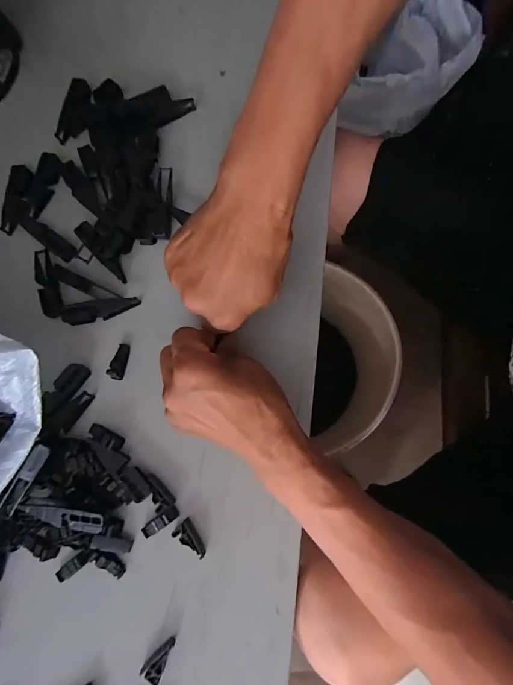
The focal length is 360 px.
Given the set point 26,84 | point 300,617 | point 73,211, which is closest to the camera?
point 300,617

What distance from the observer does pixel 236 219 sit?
0.219m

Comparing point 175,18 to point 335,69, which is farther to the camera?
point 175,18

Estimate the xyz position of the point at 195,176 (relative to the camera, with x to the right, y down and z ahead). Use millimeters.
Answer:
(-58, -158, 342)

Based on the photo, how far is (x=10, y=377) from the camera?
0.266 meters

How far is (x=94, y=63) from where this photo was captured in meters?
0.357

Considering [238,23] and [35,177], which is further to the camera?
[238,23]

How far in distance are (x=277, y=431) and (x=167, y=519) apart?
12.1 cm

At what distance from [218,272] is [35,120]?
29.1cm

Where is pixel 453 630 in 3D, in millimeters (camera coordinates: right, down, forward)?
(109, 159, 198)

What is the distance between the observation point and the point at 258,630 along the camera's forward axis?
0.869ft

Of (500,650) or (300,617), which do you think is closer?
(500,650)

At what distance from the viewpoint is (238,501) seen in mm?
288

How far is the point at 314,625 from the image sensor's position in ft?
0.849

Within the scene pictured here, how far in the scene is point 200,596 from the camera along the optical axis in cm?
27.0

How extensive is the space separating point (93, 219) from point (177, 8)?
264mm

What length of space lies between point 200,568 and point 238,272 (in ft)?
0.734

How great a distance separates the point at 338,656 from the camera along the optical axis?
24.5 cm

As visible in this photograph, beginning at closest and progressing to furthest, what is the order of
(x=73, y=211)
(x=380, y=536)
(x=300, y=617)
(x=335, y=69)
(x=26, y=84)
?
(x=335, y=69)
(x=380, y=536)
(x=300, y=617)
(x=73, y=211)
(x=26, y=84)

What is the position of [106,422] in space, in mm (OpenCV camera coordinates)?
(-125, 67, 299)

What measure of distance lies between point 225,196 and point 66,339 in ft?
0.626

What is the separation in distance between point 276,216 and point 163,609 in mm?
292

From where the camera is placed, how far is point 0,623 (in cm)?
27.4
